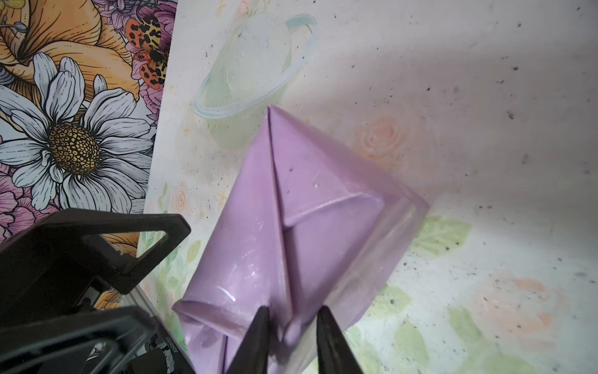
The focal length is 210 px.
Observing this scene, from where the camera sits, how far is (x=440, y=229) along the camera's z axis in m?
0.167

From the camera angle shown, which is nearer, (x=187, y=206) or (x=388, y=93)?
(x=388, y=93)

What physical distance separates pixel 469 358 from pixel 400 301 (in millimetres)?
53

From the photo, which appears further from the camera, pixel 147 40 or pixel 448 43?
pixel 147 40

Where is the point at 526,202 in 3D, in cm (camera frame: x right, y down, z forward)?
(15.7, 0.2, 14.1)

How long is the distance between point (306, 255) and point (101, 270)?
150 mm

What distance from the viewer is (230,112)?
343 millimetres

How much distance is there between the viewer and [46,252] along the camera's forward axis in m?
0.124

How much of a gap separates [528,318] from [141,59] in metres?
0.761

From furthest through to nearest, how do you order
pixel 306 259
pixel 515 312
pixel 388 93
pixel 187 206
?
pixel 187 206
pixel 388 93
pixel 515 312
pixel 306 259

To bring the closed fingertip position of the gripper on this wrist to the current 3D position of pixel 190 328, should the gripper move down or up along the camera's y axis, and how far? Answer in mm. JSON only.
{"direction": "down", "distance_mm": 24}

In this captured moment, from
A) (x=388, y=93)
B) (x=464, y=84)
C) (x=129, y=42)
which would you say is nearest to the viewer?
(x=464, y=84)

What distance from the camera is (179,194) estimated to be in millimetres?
426

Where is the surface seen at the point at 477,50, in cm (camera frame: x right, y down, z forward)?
(14.2, -10.7, 16.1)

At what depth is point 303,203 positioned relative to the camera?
8.2 centimetres

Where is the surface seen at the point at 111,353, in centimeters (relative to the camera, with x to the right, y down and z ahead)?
(-7.4, 5.9, 8.5)

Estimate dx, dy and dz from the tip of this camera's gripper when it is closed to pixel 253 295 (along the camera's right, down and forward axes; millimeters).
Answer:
(-18, -7, 5)

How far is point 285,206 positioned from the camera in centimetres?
8.8

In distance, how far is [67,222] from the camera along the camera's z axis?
0.126m

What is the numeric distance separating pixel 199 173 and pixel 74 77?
1.145ft

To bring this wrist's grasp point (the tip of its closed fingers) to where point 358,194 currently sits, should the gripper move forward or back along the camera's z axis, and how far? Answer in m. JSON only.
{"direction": "back", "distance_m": 0.023}

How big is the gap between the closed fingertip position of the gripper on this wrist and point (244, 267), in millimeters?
31

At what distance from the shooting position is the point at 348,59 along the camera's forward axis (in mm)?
225

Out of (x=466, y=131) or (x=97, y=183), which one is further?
(x=97, y=183)

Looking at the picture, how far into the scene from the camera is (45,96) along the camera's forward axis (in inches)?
16.39

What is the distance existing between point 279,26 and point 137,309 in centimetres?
33.8

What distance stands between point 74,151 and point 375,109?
2.034 feet
